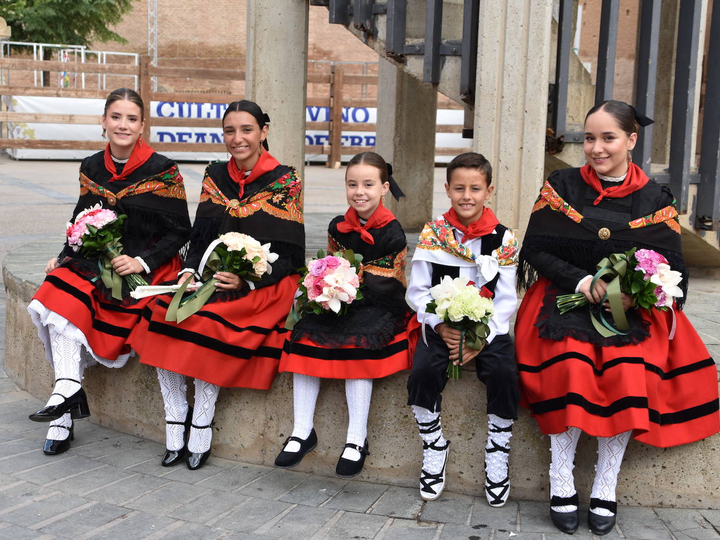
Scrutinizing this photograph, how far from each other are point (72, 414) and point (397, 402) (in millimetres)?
1511

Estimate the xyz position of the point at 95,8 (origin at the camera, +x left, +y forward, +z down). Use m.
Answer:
(7.94, 26.74, -7.84)

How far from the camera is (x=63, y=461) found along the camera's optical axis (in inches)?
158

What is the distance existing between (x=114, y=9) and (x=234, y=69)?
193 inches

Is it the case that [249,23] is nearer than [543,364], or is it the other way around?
[543,364]

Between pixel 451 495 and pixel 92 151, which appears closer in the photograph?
pixel 451 495

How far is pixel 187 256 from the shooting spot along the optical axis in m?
4.41

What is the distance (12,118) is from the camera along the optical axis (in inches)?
687

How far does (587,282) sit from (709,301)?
1991 millimetres

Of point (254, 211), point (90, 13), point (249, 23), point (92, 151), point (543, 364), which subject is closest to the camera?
point (543, 364)

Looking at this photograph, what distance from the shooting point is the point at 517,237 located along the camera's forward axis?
15.6 feet

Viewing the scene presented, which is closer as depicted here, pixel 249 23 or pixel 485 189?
pixel 485 189

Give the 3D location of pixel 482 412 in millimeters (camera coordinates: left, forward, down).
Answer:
(-512, 3761, 600)

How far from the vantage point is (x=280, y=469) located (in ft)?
13.3

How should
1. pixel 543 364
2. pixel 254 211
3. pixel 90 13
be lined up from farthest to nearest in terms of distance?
pixel 90 13
pixel 254 211
pixel 543 364

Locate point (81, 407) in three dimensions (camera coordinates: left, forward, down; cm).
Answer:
(128, 409, 63)

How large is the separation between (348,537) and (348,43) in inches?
1228

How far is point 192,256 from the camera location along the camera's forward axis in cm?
437

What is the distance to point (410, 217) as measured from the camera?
8.40 metres

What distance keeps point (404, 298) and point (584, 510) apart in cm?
118

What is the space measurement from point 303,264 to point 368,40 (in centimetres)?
217

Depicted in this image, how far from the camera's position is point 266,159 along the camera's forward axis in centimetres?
437

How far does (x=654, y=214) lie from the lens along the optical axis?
3.81 metres
